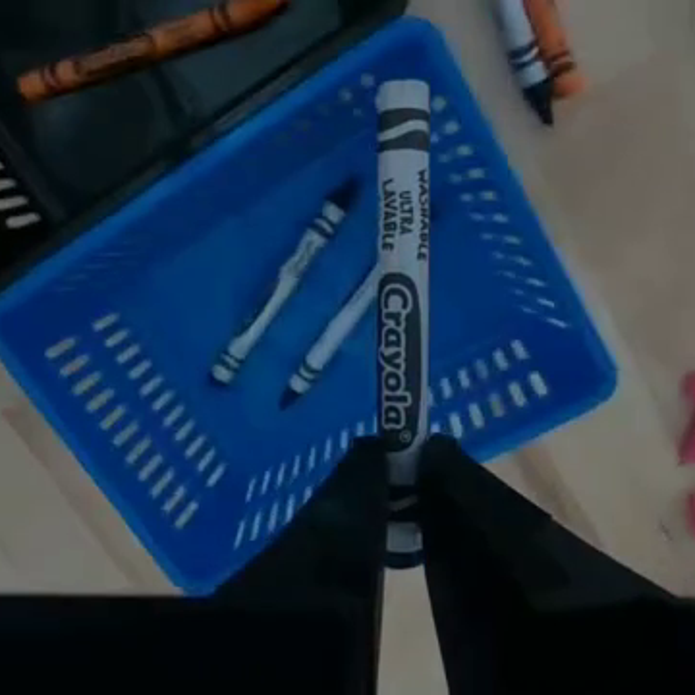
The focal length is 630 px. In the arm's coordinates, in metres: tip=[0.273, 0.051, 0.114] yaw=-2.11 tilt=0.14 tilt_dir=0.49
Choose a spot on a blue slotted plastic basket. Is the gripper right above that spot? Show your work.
Blue slotted plastic basket: pixel (168, 520)
Going straight down, the gripper lands at: (414, 307)
Error right in the picture ~ -0.078 m
Error up in the picture ~ -0.063 m
Picture right, in the arm's axes = (cos(yaw), sin(yaw)) = (cos(-2.11), sin(-2.11)) = (-0.513, -0.858)
Picture up, in the arm's axes = (-sin(yaw), cos(yaw)) = (0.858, -0.513)
Move = error right * picture right + error up * picture up = -0.078 * (-0.513, -0.858) + (-0.063) * (0.858, -0.513) = (-0.014, 0.099) m
Goal = tip + move = (0.273, 0.051) + (-0.014, 0.099) = (0.259, 0.150) m
Distance to move = sqrt((-0.014)**2 + 0.099**2) = 0.100 m
Lined up (within 0.02 m)? 0.100 >= 0.02, so no
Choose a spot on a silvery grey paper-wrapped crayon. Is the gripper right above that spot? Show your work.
Silvery grey paper-wrapped crayon: pixel (398, 271)
Going straight down, the gripper lands at: (414, 307)
Error right in the picture ~ -0.003 m
Error up in the picture ~ 0.033 m
Picture right, in the arm's axes = (cos(yaw), sin(yaw)) = (cos(-2.11), sin(-2.11)) = (-0.513, -0.858)
Picture up, in the arm's axes = (-sin(yaw), cos(yaw)) = (0.858, -0.513)
Move = error right * picture right + error up * picture up = -0.003 * (-0.513, -0.858) + 0.033 * (0.858, -0.513) = (0.030, -0.014) m
Goal = tip + move = (0.273, 0.051) + (0.030, -0.014) = (0.303, 0.037) m
Distance to move = sqrt(0.030**2 + (-0.014)**2) = 0.033 m
Lined up (within 0.02 m)? 0.033 >= 0.02, so no
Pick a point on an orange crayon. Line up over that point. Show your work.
Orange crayon: pixel (149, 47)
Going straight down, the gripper lands at: (414, 307)
Error right in the picture ~ -0.088 m
Error up in the picture ~ 0.086 m
Picture right, in the arm's axes = (cos(yaw), sin(yaw)) = (cos(-2.11), sin(-2.11)) = (-0.513, -0.858)
Picture up, in the arm's axes = (-sin(yaw), cos(yaw)) = (0.858, -0.513)
Move = error right * picture right + error up * picture up = -0.088 * (-0.513, -0.858) + 0.086 * (0.858, -0.513) = (0.119, 0.031) m
Goal = tip + move = (0.273, 0.051) + (0.119, 0.031) = (0.392, 0.082) m
Distance to move = sqrt(0.119**2 + 0.031**2) = 0.123 m
Lined up to begin with (within 0.02 m)? 0.123 >= 0.02, so no
